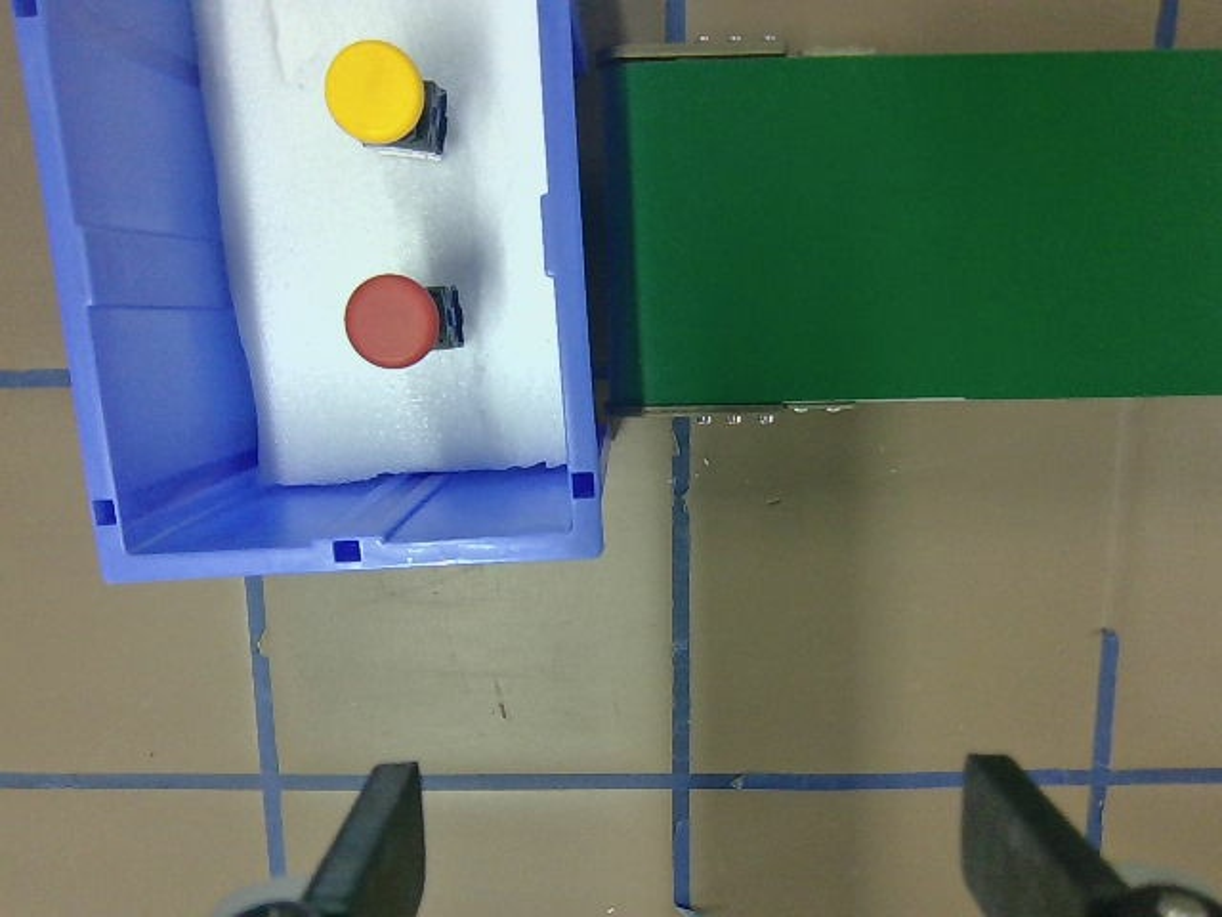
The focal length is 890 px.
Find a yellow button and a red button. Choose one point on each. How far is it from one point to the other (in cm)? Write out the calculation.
Yellow button: pixel (375, 86), depth ~ 34.8 cm
Red button: pixel (392, 323), depth ~ 36.1 cm
Difference in the image plane ~ 9.1 cm
Depth difference = 36.1 - 34.8 = 1.3 cm
Straight-line distance = sqrt(difference in the image plane**2 + depth difference**2) = sqrt(9.1**2 + 1.3**2) = 9.2 cm
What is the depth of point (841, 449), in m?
0.48
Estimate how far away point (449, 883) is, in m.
0.53
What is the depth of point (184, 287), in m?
0.40
